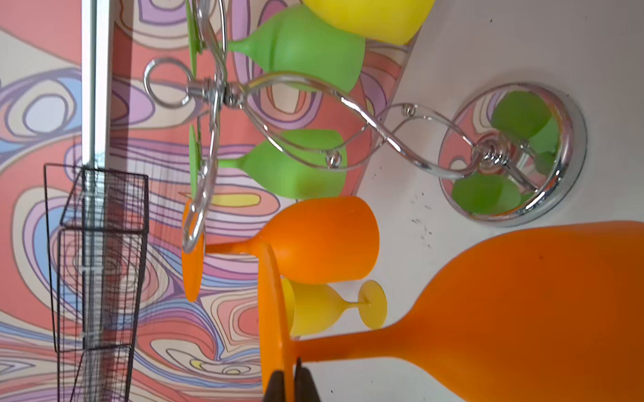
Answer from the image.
What's the distance to the spot at pixel column 191, row 380 from the camera position?
[a] 50.7 centimetres
[b] 75.2 centimetres
b
I want to know how far the spot at pixel column 75, row 128 is from the spot at pixel column 211, row 265.
[a] 72.5 centimetres
[b] 33.0 centimetres
b
What's the depth of the spot at pixel column 211, row 265 in this frame?
[a] 108.3 centimetres
[b] 62.0 centimetres
b
the depth at the spot at pixel column 160, row 113?
[a] 68.1 centimetres
[b] 45.8 centimetres
b
